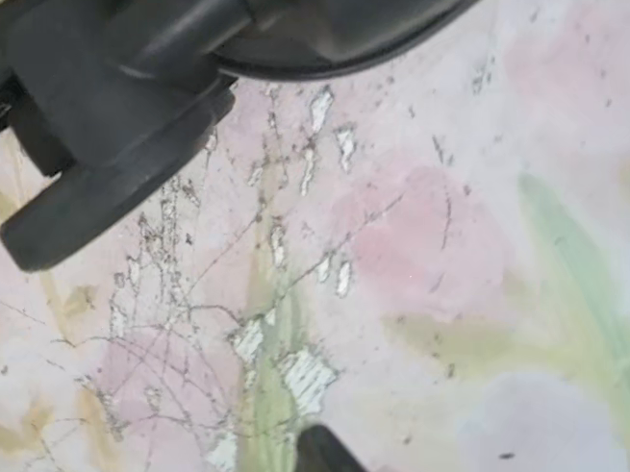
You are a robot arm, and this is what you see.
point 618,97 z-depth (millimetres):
328
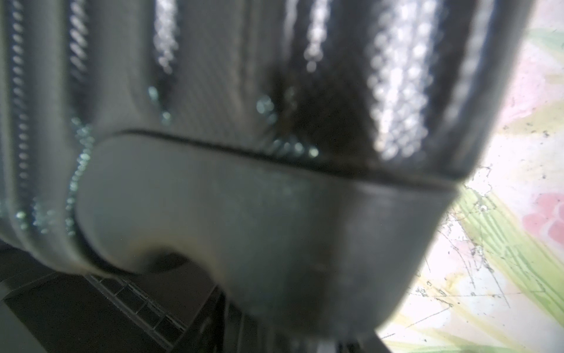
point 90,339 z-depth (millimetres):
179
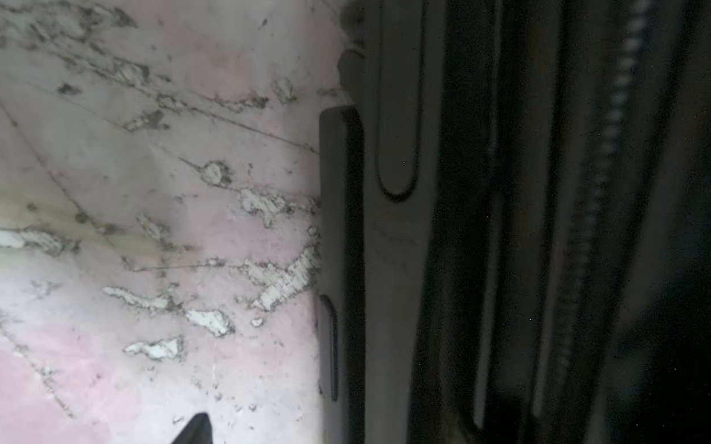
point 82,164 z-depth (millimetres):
105
